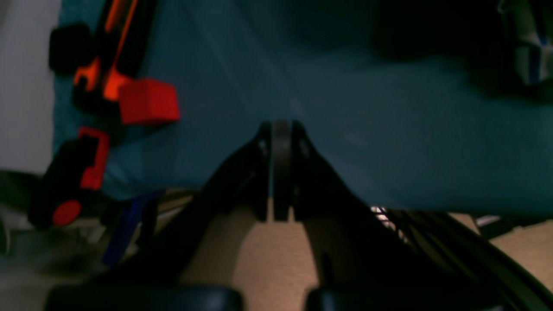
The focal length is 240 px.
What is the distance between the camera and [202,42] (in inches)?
7.61

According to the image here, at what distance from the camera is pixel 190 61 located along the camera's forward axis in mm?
198

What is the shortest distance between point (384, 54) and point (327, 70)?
0.128 ft

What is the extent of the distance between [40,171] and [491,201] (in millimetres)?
412

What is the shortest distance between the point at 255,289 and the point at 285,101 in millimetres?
1108

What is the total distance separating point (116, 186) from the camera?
23.2 centimetres

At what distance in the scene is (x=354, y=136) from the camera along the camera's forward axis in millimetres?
170

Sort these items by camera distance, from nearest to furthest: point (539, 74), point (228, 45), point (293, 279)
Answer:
1. point (539, 74)
2. point (228, 45)
3. point (293, 279)

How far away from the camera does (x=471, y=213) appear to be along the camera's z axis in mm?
155

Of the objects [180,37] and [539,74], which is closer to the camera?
[539,74]

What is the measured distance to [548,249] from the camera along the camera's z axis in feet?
2.55

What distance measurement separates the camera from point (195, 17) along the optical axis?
19.2cm

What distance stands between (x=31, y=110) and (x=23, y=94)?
0.02 metres

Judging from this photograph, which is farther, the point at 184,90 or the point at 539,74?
the point at 184,90

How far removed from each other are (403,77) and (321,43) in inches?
2.44

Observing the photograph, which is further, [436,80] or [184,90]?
[184,90]

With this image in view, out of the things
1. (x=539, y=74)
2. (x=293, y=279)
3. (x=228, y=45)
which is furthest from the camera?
(x=293, y=279)

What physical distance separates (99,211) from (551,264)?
50.34 inches

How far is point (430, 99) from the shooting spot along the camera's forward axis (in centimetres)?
15.5

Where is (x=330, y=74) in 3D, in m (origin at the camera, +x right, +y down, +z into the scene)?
(0.036, -0.061, 0.171)

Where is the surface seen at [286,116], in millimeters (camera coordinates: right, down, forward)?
(4, -32, 181)

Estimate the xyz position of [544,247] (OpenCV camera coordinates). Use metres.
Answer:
(0.898, 0.307, 0.779)

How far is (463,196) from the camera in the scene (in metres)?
0.15
